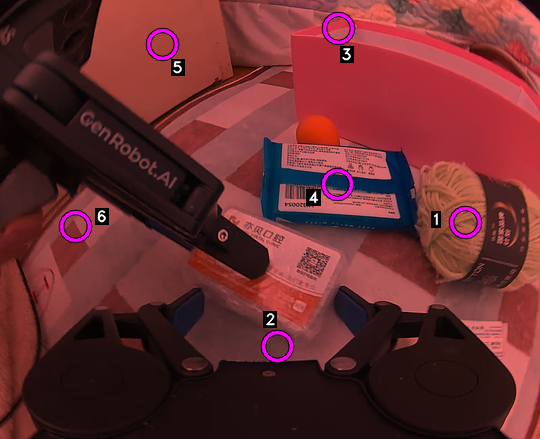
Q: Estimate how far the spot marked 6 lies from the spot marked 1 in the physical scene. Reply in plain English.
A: Looks like 35.1 cm.
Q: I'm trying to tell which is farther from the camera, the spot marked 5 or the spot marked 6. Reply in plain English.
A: The spot marked 5 lies farther out.
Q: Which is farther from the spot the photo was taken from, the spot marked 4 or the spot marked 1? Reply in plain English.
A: The spot marked 4 is the more distant one.
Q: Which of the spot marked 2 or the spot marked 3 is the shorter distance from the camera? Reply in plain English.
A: The spot marked 2 is nearer.
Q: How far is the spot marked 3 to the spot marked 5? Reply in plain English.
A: Close to 24.8 cm.
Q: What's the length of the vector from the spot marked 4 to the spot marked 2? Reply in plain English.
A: They're about 12.2 cm apart.
